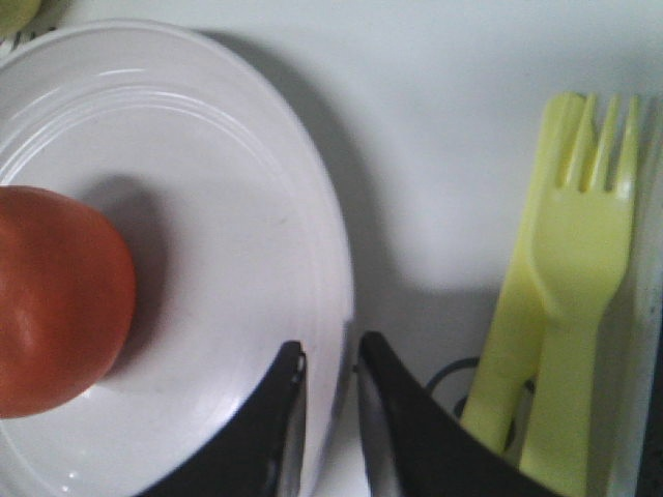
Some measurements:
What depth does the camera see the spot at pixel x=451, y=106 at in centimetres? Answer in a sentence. It's 15.7 centimetres away.
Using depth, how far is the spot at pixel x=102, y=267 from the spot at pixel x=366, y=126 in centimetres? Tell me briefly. 9.2 centimetres or so.
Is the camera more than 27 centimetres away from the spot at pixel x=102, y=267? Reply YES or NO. NO
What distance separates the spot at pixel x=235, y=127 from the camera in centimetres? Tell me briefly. Looks like 17.6 centimetres.
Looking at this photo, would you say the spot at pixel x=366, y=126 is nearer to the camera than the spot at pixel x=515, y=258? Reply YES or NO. NO
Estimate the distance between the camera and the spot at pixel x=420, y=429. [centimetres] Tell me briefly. Depth: 7.6 centimetres.
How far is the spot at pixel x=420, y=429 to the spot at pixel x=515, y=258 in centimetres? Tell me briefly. Roughly 7.7 centimetres in a straight line.
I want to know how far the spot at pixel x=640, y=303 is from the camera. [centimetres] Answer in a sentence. I'd estimate 12.5 centimetres.
